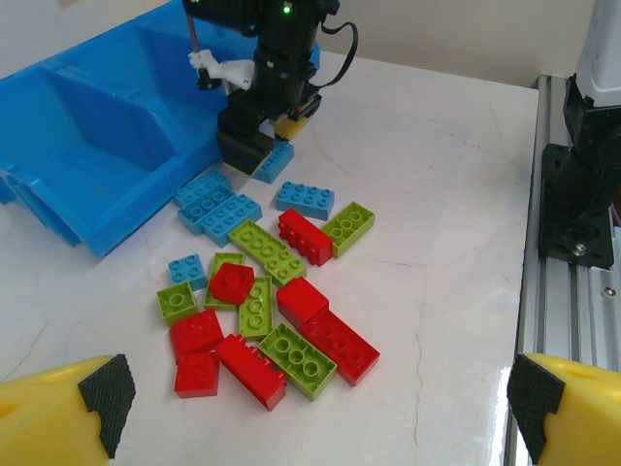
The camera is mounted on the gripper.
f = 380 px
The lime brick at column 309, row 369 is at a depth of 32.4 cm.
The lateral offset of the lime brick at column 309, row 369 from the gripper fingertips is 0.4 cm left.
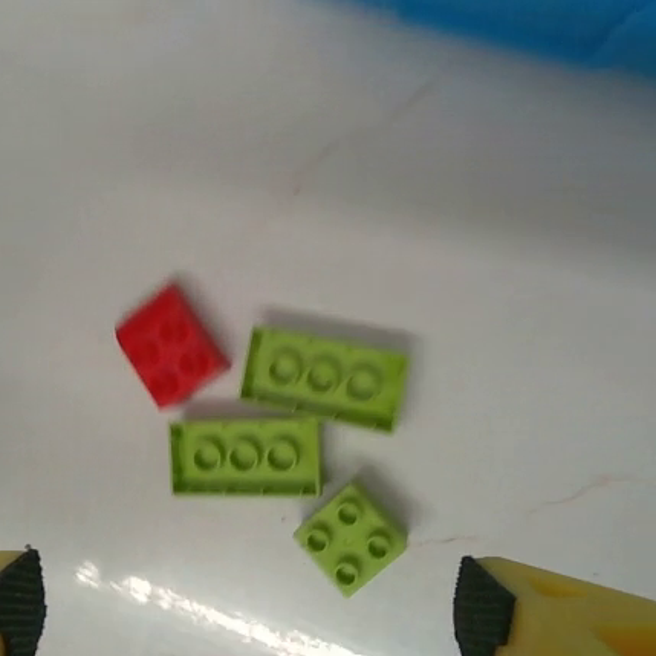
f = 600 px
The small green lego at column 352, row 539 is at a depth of 22.8 cm.
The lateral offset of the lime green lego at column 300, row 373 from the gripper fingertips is 2.1 cm right.
